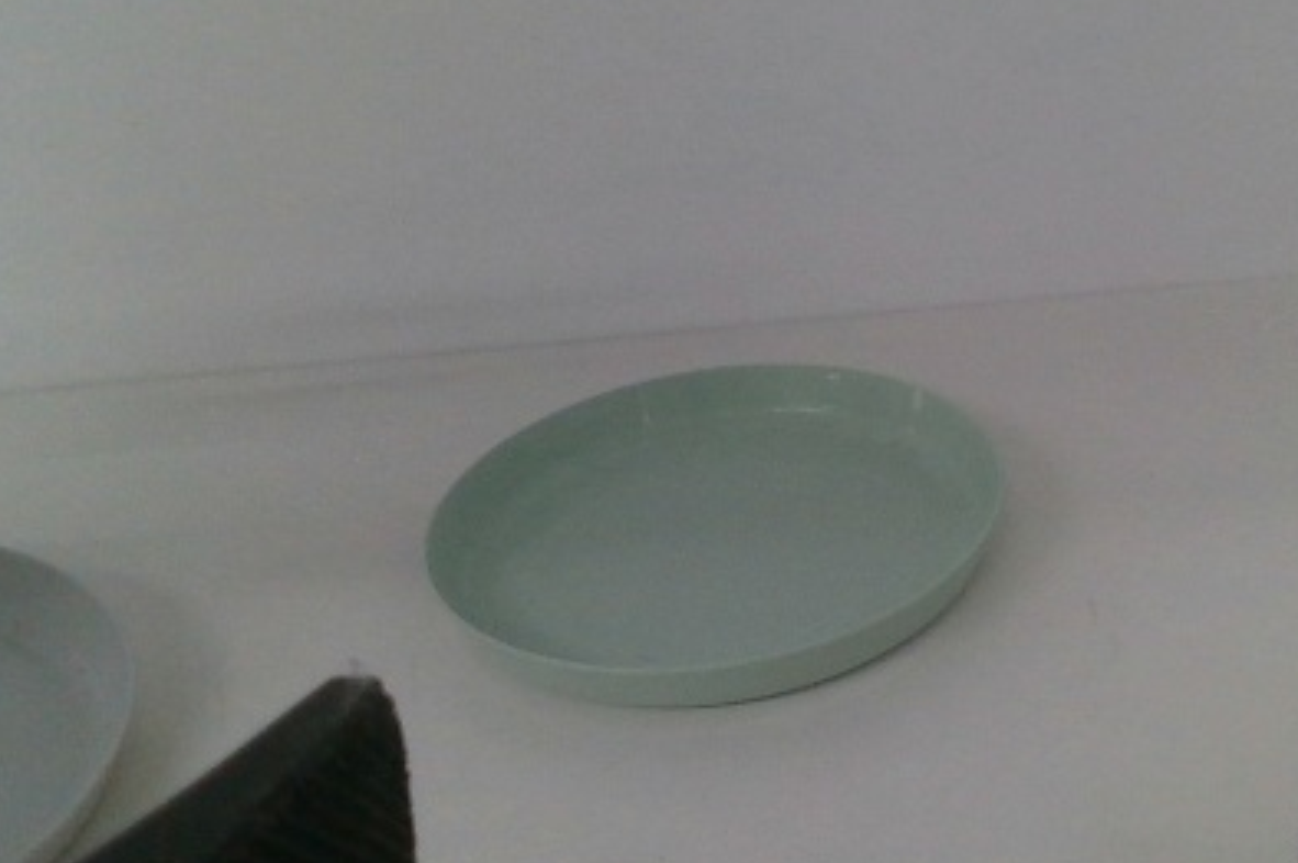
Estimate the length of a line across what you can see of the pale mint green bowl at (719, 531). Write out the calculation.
Actual size ≈ 17.8 cm
Edge pixels: (429, 535), (989, 535)
Size in the image = 989 - 429 = 560 px
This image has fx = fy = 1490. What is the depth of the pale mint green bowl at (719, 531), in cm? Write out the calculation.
Depth = focal length × actual size / size in the image = 1490 × 17.8 / 560 = 47.4 cm
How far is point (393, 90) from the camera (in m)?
0.599
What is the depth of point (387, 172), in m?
0.616
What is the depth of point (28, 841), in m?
0.388
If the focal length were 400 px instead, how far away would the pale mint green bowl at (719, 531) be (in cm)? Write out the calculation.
Depth = focal length × actual size / size in the image = 400 × 17.8 / 560 = 12.7 cm
